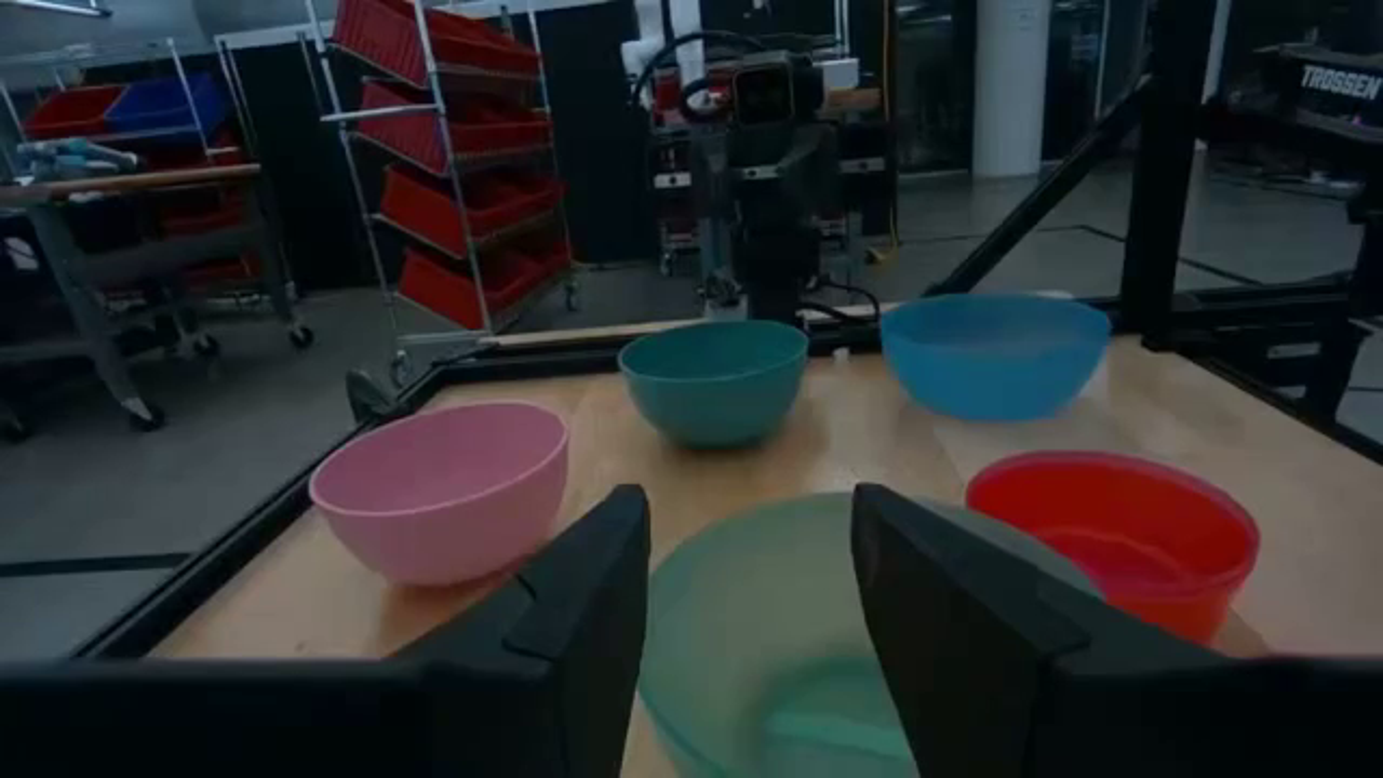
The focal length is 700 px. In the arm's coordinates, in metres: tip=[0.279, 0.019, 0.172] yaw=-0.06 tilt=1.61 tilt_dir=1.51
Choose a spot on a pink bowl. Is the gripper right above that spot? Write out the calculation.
Pink bowl: pixel (411, 489)
Where the gripper would land: below the picture
Error right in the picture ~ -0.217 m
Error up in the picture ~ 0.326 m
Picture right, in the arm's axes = (cos(yaw), sin(yaw)) = (cos(-0.06), sin(-0.06)) = (0.998, -0.060)
Picture up, in the arm's axes = (-sin(yaw), cos(yaw)) = (0.060, 0.998)
Move = error right * picture right + error up * picture up = -0.217 * (0.998, -0.060) + 0.326 * (0.060, 0.998) = (-0.197, 0.338) m
New position = tip + move = (0.279, 0.019) + (-0.197, 0.338) = (0.082, 0.357) m
Length of the move = sqrt((-0.197)**2 + 0.338**2) = 0.391 m
Lined up (within 0.02 m)? 0.391 >= 0.02, so no
